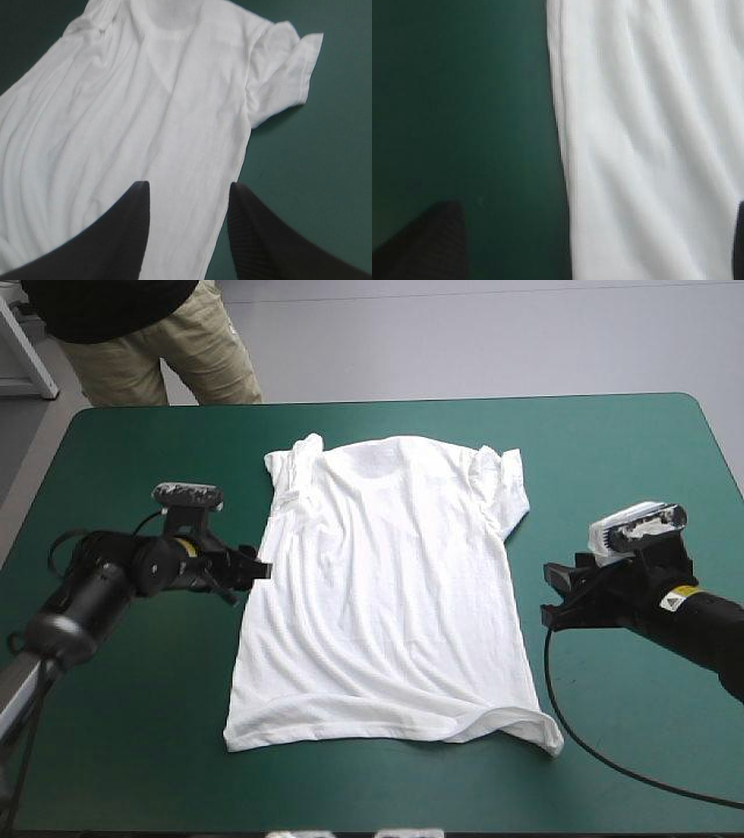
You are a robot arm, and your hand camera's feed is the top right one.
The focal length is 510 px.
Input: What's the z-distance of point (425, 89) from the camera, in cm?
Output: 25.7 cm.
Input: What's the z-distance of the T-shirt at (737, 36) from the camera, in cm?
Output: 25.8 cm.
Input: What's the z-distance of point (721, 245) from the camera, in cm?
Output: 24.1 cm.
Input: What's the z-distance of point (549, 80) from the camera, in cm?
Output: 25.7 cm.
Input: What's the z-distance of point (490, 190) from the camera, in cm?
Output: 24.8 cm.
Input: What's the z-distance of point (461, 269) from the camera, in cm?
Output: 12.0 cm.
